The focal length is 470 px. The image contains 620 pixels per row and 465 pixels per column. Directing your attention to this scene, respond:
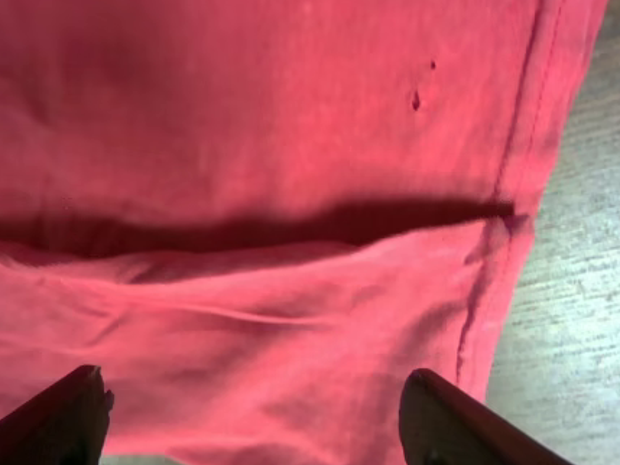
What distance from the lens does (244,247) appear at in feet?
0.545

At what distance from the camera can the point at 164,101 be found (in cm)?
14.8

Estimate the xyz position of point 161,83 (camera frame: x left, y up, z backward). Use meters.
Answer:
(0.048, 0.049, -0.146)

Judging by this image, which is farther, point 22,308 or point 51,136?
point 22,308

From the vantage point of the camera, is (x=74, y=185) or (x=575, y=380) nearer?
(x=74, y=185)

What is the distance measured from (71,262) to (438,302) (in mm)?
133

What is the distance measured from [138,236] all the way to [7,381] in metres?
0.100

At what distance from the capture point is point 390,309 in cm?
17.0

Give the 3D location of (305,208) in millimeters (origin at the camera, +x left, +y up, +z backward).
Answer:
(2, 8, -161)

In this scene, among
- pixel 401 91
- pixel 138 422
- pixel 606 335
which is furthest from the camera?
pixel 138 422

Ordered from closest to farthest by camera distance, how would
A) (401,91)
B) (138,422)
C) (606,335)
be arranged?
(401,91) < (606,335) < (138,422)

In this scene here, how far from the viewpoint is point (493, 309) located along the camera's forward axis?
0.554ft

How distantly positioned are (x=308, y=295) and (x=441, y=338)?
49mm

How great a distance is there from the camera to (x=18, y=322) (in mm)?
182

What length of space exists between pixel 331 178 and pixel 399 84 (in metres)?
0.036

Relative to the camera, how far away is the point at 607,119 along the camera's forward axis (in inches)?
5.96

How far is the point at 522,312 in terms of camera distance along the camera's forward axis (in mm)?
177

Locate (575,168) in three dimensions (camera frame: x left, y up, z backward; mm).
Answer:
(-83, 20, -157)

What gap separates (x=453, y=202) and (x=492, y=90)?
36 millimetres

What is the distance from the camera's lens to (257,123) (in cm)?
15.1

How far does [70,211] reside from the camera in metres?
0.163

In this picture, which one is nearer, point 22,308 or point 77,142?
point 77,142
